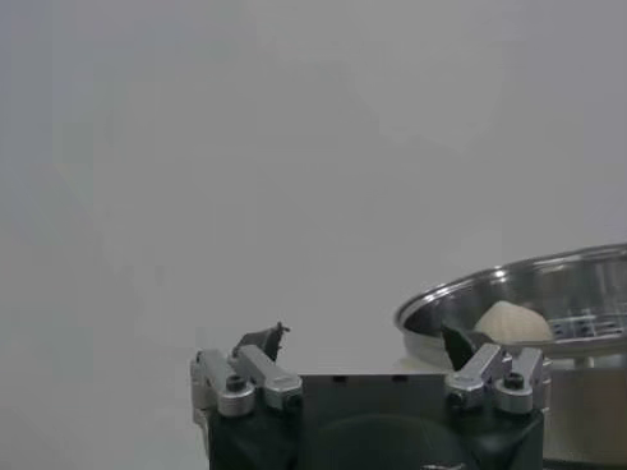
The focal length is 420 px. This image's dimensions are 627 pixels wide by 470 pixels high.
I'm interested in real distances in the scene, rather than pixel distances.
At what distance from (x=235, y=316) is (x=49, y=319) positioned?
0.251m

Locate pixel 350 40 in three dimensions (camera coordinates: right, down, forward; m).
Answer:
(0.058, -0.301, 0.652)

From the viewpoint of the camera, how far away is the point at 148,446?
60.9 centimetres

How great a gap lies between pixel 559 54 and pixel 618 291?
0.500 meters

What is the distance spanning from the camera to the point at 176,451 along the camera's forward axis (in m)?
0.614

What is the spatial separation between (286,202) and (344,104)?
0.577 feet

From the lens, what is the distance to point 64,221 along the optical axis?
1.961 ft

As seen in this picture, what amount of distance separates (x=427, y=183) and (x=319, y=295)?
247 millimetres

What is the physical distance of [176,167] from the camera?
0.615m

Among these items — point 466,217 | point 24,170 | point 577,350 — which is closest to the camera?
point 577,350

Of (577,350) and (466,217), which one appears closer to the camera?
(577,350)

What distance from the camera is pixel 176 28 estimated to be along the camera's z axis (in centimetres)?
61.5

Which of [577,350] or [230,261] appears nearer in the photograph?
[577,350]

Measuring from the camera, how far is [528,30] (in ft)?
2.308

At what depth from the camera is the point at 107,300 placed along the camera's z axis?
604mm

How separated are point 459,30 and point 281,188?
0.395 metres

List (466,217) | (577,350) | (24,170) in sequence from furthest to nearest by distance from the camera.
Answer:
(466,217) → (24,170) → (577,350)

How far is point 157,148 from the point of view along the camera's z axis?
611mm

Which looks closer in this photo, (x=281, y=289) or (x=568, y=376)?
(x=568, y=376)

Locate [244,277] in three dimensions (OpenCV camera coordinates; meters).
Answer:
(-0.100, 0.063, 0.626)

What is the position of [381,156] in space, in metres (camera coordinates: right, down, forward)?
(0.107, -0.122, 0.656)

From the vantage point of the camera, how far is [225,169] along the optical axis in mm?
623

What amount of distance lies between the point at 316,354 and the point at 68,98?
0.502 m
